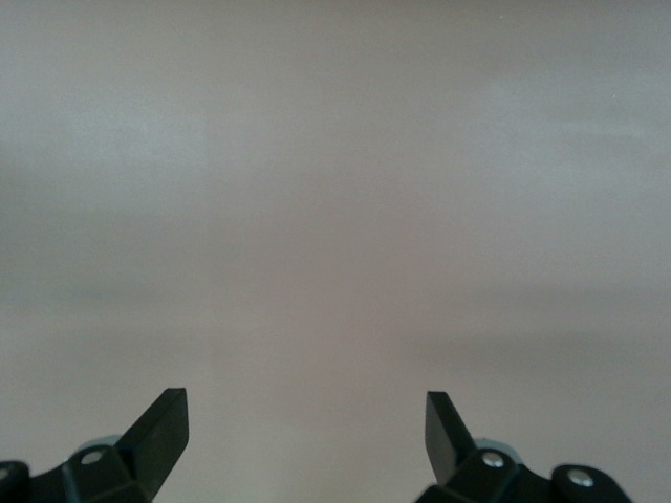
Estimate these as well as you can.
The camera sees point <347, 435> at a depth of 0.565 meters.
Point <283, 439> appears at a camera distance of 0.568 meters.
From the camera's viewpoint, the farther of point <39, 275> and point <455, 484> is point <39, 275>.
The segment joining point <455, 484> and point <347, 435> has a length of 0.510 meters.
The depth of point <389, 379> is 0.554 meters.
Point <33, 89> lies at roughly 0.514 meters from the camera.
Relative to the camera, point <67, 306> sits at a depth of 0.549 meters.
In the real scene, point <33, 89> and point <39, 275> are separated by 0.241 meters, point to point.
